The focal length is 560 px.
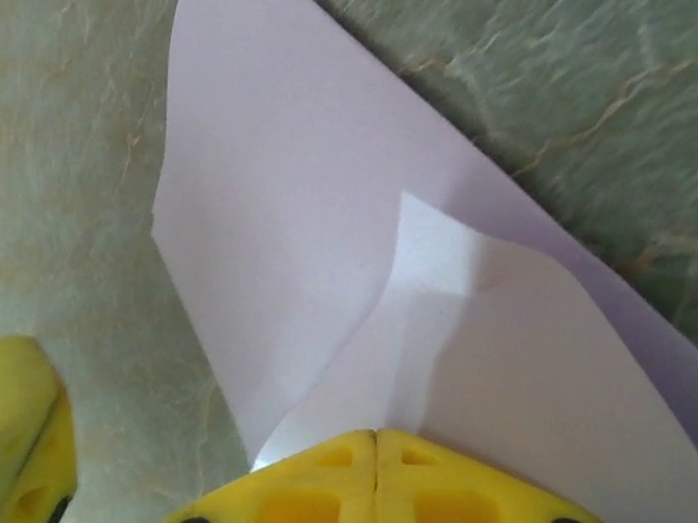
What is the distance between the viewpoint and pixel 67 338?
31.1cm

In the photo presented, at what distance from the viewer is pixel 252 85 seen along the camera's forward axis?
5.04 inches

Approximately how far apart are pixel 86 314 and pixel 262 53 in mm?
199

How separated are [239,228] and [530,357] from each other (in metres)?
0.086

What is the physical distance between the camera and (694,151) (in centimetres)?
5.8

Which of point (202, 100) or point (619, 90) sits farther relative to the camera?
point (202, 100)

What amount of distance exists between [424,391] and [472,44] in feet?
0.179

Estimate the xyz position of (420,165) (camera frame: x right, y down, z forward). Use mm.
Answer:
(11, -15, 89)

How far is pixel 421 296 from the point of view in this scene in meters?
0.090

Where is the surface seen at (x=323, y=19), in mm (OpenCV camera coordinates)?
(-5, -46, 105)

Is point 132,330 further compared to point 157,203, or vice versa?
point 132,330

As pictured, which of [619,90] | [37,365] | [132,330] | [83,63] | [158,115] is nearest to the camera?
[619,90]

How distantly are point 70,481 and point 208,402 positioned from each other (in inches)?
1.81

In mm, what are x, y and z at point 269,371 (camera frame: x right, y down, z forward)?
(-19, 26, 135)

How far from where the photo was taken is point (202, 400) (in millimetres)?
172

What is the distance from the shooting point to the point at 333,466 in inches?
3.10

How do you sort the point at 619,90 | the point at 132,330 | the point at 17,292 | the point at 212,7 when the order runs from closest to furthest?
the point at 619,90, the point at 212,7, the point at 132,330, the point at 17,292

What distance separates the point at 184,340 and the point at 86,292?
11.8 cm

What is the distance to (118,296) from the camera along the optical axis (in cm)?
22.8

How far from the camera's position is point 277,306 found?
0.423ft

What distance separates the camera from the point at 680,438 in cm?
6.0

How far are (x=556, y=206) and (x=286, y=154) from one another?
0.065 meters

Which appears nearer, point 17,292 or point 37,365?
point 37,365
